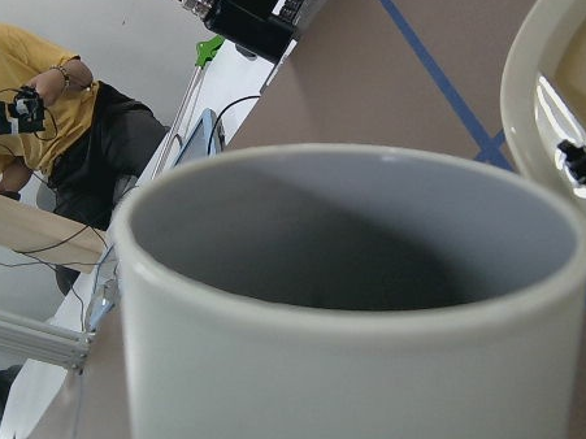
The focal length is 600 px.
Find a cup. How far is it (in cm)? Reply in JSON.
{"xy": [328, 296], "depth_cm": 14.9}
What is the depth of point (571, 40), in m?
0.21
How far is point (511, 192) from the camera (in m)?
0.12
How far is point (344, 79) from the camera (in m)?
0.62
